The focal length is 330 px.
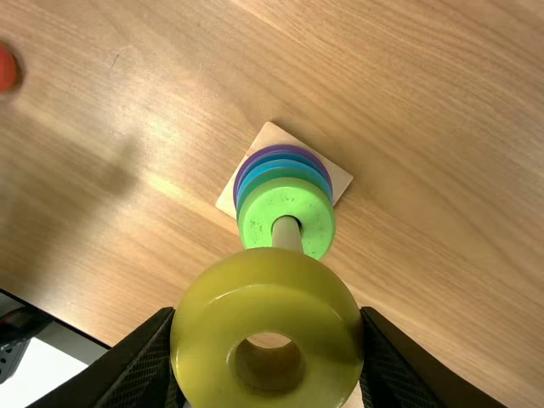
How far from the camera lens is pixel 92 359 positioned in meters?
0.361

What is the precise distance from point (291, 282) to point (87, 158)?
0.279 m

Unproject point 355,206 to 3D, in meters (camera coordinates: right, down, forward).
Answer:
(0.079, 0.000, 0.294)

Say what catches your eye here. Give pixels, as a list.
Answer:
- light green ring (259,212)
- upright peg (286,234)

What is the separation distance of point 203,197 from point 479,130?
24.3 cm

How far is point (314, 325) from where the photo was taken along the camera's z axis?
77 millimetres

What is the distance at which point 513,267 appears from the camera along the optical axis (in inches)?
11.92

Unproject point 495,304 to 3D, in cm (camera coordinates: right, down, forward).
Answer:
(21.9, 9.5, 31.3)

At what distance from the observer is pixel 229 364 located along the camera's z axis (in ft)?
0.264

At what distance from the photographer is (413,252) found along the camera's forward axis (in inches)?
11.92

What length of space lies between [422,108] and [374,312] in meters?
0.237

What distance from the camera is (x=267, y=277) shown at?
0.078 metres

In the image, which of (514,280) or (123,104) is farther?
(514,280)

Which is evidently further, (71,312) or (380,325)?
(71,312)

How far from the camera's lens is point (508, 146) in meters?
0.276

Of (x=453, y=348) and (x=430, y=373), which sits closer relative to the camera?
(x=430, y=373)

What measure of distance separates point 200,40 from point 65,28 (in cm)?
11.2

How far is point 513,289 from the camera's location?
1.011ft
